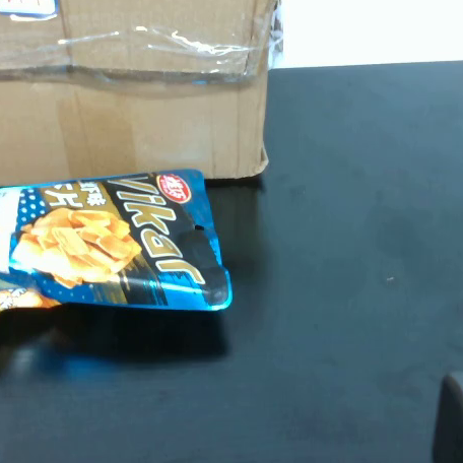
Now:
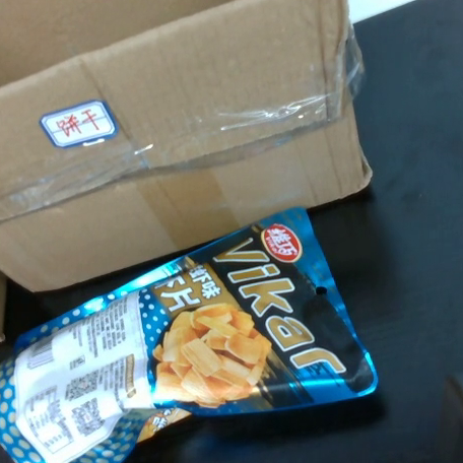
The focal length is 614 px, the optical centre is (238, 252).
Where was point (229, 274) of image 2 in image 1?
[119, 192]
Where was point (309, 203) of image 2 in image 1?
[207, 172]
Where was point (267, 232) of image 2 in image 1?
[163, 177]
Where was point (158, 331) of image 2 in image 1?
[33, 216]
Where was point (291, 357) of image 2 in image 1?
[157, 263]
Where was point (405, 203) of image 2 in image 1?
[290, 193]
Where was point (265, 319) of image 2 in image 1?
[142, 229]
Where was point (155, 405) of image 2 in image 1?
[10, 269]
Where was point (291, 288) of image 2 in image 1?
[173, 218]
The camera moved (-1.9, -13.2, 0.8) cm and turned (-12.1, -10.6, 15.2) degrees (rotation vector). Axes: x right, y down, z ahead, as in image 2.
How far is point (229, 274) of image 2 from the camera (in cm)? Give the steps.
Same point in image 1: (119, 192)
Lens distortion: small
Without the rotation = (119, 192) rotated by (12.1, 10.6, -15.2) degrees = (202, 80)
Disparity in y = 80 - 274 = -194 px
Pixels from centre = 80 - 252 = -172 px
Depth = (focal length * move down - pixels from centre * move ahead) / disparity = (614 * (-13.2) - (-172) * 0.8) / (-194) = (-8104.8 - (-137.6)) / (-194) = -7967.2 / (-194) = 41.1 cm
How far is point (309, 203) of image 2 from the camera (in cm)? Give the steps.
Same point in image 1: (207, 172)
Lens distortion: small
Without the rotation = (207, 172) rotated by (12.1, 10.6, -15.2) degrees = (282, 31)
Disparity in y = 31 - 203 = -172 px
Pixels from centre = 31 - 252 = -221 px
Depth = (focal length * move down - pixels from centre * move ahead) / disparity = (614 * (-13.2) - (-221) * 0.8) / (-172) = (-8104.8 - (-176.8)) / (-172) = -7928 / (-172) = 46.1 cm
